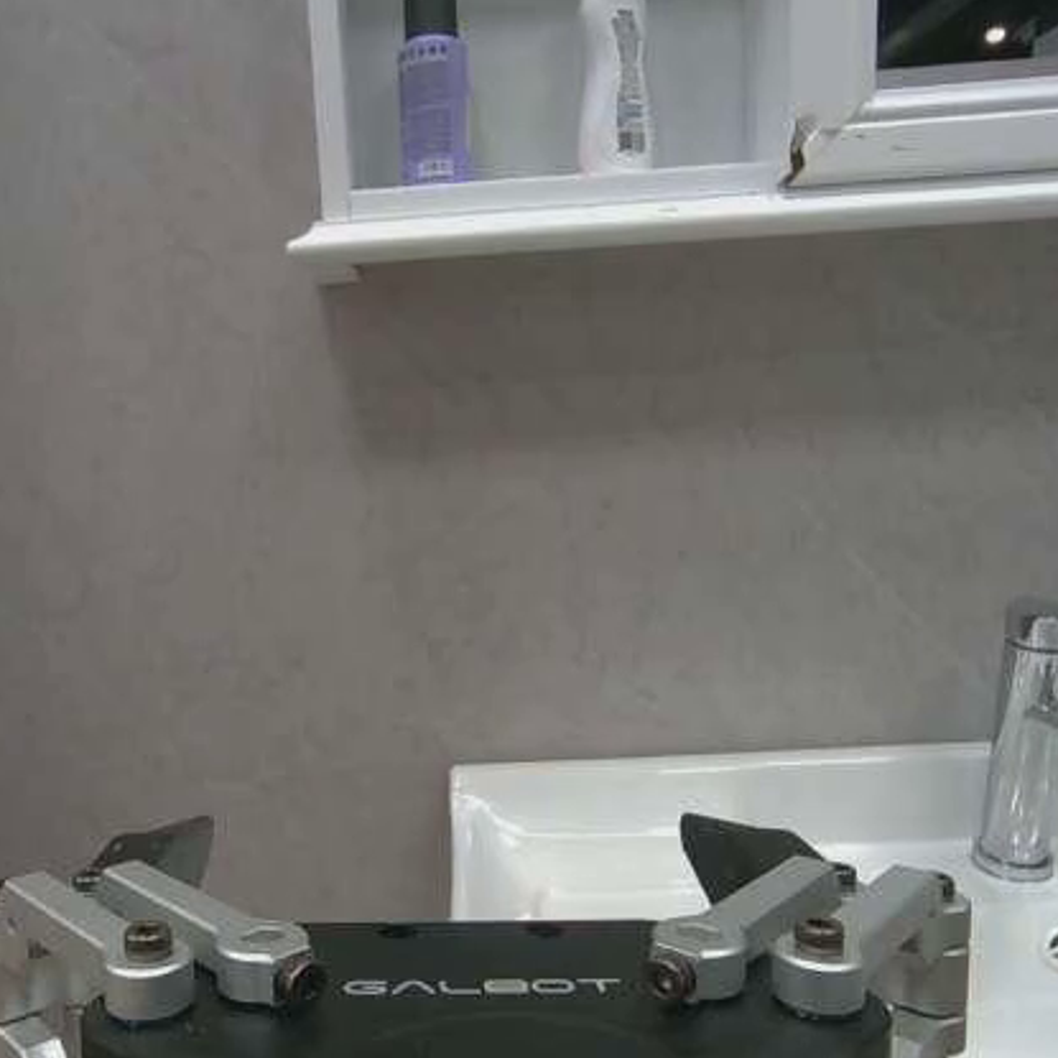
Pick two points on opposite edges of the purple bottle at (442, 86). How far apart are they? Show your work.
True size ~ 4.2 cm
Opposite edges: (402, 88), (468, 86)
Apparent size = sqrt((468 - 402)**2 + (88 - 86)**2) = 66 px
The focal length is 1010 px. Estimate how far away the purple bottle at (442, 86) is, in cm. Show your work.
Depth = focal length * true size / apparent size = 1010 * 4.2 / 66 = 64.3 cm
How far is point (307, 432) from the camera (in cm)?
74.0
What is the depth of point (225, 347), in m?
0.732
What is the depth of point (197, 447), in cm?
74.7
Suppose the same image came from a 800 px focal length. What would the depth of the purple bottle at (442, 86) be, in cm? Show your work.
Depth = focal length * true size / apparent size = 800 * 4.2 / 66 = 50.9 cm
